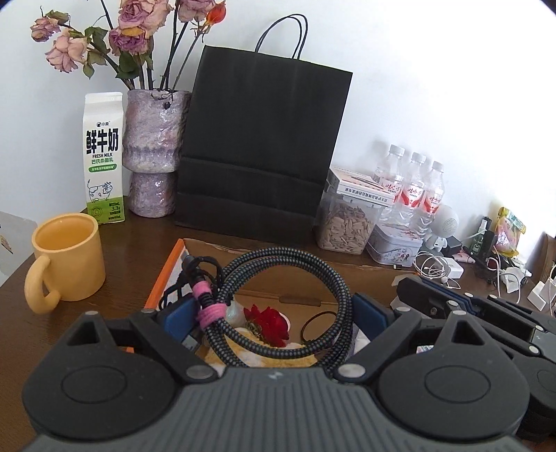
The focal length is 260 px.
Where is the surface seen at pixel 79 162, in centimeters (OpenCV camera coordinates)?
(-48.7, -17.3, 48.7)

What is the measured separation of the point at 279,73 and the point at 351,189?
220 millimetres

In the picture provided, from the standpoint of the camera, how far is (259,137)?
0.402 metres

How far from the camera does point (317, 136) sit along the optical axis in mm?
396

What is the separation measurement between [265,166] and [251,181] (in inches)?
1.37

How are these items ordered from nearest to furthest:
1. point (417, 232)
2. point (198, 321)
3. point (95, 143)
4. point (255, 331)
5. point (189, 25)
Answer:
point (198, 321)
point (255, 331)
point (95, 143)
point (189, 25)
point (417, 232)

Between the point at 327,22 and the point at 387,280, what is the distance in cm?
49.7

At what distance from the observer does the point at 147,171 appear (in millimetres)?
403

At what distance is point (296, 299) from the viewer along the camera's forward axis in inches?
13.30

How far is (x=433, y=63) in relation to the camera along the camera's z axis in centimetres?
42.1

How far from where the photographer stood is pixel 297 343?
277 mm

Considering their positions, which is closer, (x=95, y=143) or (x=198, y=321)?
(x=198, y=321)

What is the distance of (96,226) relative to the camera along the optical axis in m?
0.261

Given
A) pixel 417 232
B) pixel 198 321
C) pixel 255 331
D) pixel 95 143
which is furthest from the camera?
pixel 417 232

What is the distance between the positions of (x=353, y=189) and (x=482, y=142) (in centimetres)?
48.6

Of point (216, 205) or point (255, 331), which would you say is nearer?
point (255, 331)

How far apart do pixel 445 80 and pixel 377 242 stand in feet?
1.412

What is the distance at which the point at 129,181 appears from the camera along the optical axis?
1.471ft

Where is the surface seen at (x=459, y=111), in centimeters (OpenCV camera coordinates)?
(45.0, -29.7, 47.1)

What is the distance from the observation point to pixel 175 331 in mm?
108

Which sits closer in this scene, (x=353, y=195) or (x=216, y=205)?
(x=353, y=195)

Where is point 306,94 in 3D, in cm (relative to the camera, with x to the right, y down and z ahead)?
(4.8, -21.9, 37.1)

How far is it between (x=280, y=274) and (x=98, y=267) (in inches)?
9.11
